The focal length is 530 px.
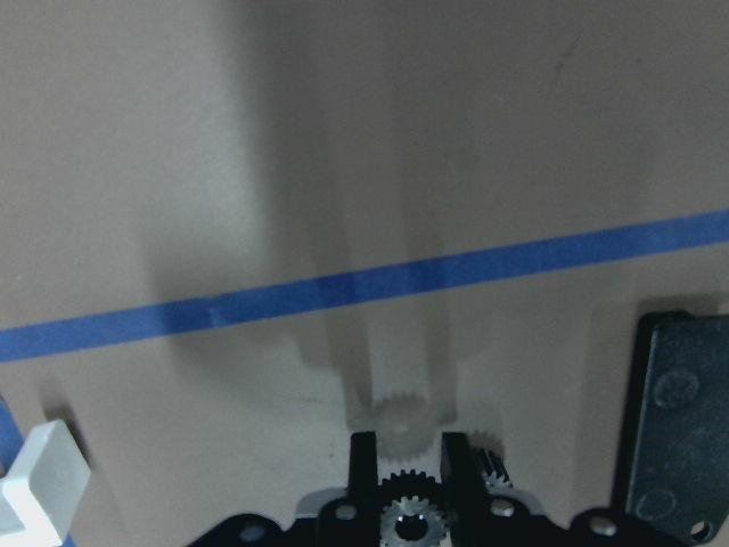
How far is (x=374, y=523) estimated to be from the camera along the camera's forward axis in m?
0.110

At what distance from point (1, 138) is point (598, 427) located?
18.9 cm

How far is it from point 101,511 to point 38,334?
0.065m

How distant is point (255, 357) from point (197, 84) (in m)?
0.075

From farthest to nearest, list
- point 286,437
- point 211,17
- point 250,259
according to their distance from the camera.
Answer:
point 286,437 > point 250,259 > point 211,17

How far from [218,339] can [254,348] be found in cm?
1.1

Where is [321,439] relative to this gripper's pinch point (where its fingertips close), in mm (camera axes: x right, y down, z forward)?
(-27, -6, 7)

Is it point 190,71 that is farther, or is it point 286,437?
point 286,437

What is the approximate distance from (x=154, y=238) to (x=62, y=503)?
0.082m

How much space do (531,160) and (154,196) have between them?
9.8 cm

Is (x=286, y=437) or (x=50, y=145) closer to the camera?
(x=50, y=145)

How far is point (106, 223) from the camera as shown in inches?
5.40

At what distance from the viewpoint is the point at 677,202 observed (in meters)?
0.146

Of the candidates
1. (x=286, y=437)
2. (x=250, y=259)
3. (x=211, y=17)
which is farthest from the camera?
(x=286, y=437)

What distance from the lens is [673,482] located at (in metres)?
0.170

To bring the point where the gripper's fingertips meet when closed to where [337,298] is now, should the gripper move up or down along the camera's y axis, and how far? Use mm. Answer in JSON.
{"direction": "up", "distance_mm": 51}

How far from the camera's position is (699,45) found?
0.131 meters

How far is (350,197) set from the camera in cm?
13.9

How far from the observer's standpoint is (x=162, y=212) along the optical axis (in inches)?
5.40

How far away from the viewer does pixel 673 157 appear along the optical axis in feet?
0.464

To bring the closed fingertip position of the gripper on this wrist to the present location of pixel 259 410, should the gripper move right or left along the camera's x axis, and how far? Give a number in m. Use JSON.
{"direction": "left", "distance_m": 0.046}

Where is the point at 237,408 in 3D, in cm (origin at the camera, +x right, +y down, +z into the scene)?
(-4.0, 4.0, 16.1)

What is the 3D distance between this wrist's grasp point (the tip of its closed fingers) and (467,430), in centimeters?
2.3

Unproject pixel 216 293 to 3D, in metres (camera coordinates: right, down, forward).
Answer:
(-0.042, 0.005, 0.146)

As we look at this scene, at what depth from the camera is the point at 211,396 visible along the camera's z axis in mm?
158

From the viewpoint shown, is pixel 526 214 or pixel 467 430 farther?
pixel 467 430

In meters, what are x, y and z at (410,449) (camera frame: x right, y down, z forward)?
(0.014, 0.056, 0.171)
